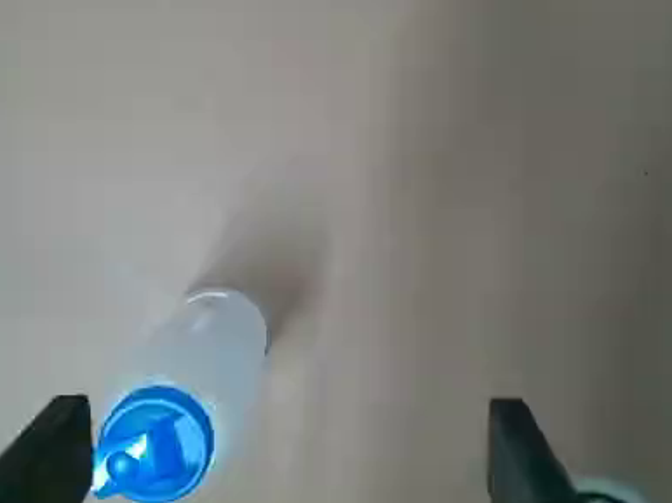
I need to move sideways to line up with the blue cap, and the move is nine centimetres left.
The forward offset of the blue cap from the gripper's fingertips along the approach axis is nineteen centimetres.
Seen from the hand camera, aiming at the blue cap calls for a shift down.
